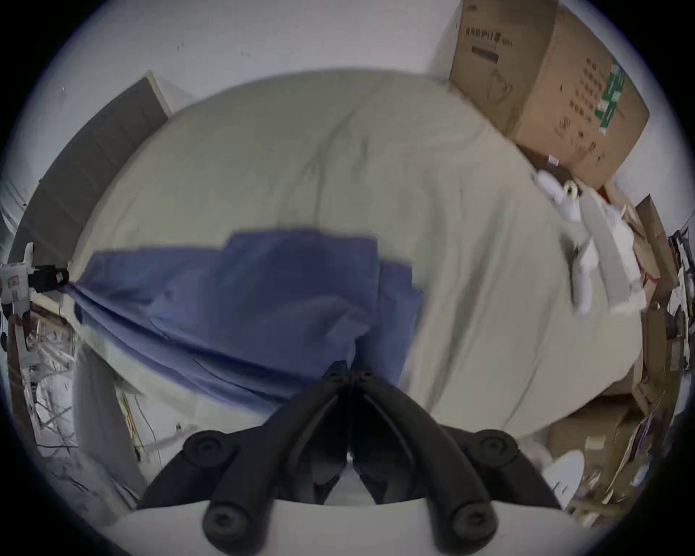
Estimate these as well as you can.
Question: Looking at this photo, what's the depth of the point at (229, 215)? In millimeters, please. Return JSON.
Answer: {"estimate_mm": 249}

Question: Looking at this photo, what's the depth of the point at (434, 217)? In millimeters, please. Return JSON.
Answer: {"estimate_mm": 235}

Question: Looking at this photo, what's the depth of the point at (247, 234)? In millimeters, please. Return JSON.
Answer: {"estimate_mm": 233}

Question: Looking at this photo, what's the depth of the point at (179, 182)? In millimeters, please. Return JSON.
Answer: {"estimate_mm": 298}

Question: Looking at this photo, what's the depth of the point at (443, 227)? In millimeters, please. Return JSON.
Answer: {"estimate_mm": 229}

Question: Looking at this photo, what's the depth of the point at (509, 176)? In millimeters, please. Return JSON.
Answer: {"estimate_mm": 276}

